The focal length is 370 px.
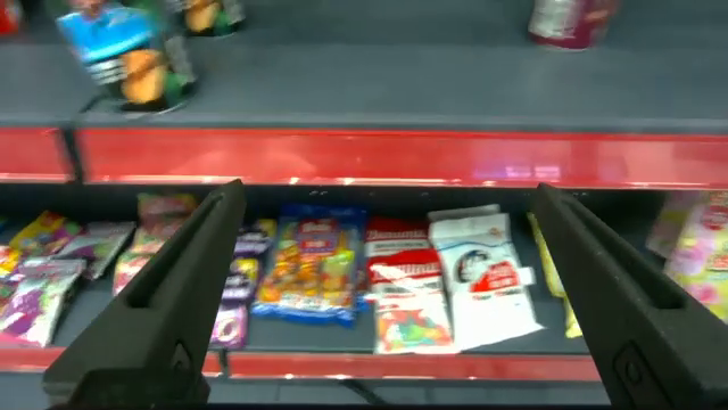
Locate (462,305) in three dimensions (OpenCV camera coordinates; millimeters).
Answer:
(159, 147, 596)

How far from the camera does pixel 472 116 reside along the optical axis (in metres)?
0.274

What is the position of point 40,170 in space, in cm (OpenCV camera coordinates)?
(-24.6, -3.4, 28.3)

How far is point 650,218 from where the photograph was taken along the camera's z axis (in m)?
0.739

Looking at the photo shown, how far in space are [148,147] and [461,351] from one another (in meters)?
0.507

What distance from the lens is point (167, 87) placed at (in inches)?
10.69

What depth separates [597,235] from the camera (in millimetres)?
104

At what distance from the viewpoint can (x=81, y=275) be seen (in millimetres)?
652

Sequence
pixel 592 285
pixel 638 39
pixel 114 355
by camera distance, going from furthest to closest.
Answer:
pixel 638 39 > pixel 592 285 > pixel 114 355

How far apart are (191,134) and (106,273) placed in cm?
55.5

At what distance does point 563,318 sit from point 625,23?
0.435 metres

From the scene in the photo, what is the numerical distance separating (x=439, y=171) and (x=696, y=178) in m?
0.188

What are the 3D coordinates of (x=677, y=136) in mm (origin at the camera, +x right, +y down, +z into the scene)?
(224, -56, 264)

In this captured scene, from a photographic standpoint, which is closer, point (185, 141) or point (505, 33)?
point (185, 141)

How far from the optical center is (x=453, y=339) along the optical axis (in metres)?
0.584

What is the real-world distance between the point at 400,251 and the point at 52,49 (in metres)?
0.524

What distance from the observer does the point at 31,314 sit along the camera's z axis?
61.0 cm

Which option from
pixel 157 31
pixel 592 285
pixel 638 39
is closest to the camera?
pixel 592 285

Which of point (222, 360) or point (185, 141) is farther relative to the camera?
point (222, 360)

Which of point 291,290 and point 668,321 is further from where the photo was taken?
point 291,290

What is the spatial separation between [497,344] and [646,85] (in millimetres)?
418

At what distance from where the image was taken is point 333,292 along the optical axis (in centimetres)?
60.6

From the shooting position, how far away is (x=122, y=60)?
247 millimetres
